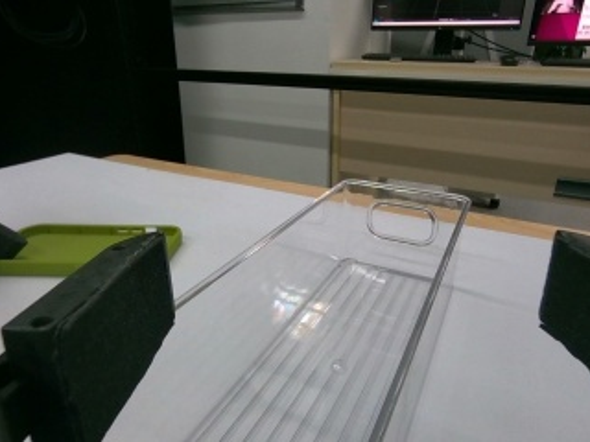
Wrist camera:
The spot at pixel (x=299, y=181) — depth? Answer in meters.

1.71 metres

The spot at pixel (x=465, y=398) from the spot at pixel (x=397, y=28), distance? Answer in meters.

1.79 metres

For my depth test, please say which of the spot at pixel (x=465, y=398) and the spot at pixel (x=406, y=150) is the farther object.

the spot at pixel (x=406, y=150)

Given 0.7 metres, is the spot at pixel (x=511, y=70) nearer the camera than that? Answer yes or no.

no

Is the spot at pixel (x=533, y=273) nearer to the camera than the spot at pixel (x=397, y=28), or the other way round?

the spot at pixel (x=533, y=273)

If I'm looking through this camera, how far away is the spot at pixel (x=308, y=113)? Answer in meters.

1.57 metres

